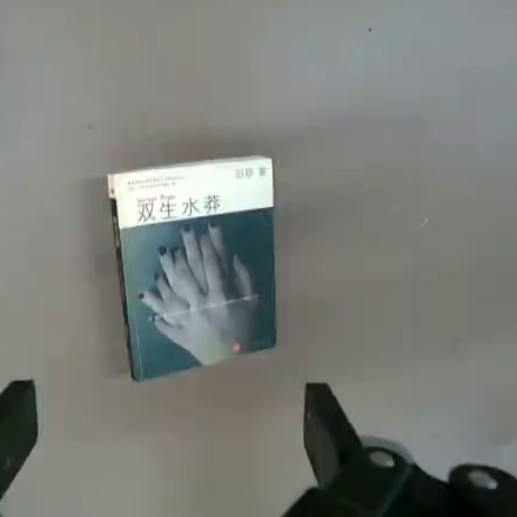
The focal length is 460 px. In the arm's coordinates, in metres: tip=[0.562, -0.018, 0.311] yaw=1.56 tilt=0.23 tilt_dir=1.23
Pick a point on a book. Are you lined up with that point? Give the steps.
Book: pixel (193, 222)
Going straight down, the gripper lands at: (129, 238)
Gap right in the picture ~ 0.063 m
Gap up in the picture ~ 0.010 m
Picture right, in the arm's axes = (cos(yaw), sin(yaw)) = (cos(1.56), sin(1.56)) = (0.011, 1.000)
Picture up, in the arm's axes = (-sin(yaw), cos(yaw)) = (-1.000, 0.011)
Move = gap right * picture right + gap up * picture up = 0.063 * (0.011, 1.000) + 0.010 * (-1.000, 0.011) = (-0.009, 0.063) m
Target = tip + move = (0.562, -0.018) + (-0.009, 0.063) = (0.553, 0.045) m
Length of the move = sqrt((-0.009)**2 + 0.063**2) = 0.064 m
Lined up (within 0.02 m)? 0.064 >= 0.02, so no
